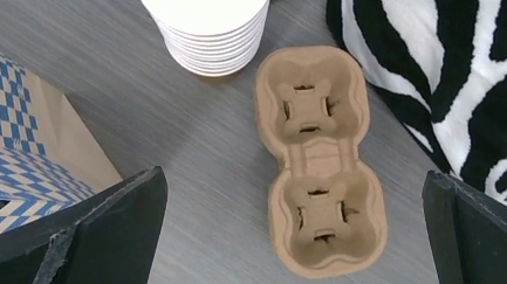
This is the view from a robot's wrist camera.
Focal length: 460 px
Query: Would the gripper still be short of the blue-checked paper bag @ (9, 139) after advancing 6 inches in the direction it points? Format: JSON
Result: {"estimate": false}
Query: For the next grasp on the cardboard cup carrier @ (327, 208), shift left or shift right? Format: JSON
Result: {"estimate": "right"}
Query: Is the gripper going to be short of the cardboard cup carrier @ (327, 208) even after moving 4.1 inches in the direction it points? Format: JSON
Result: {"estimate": true}
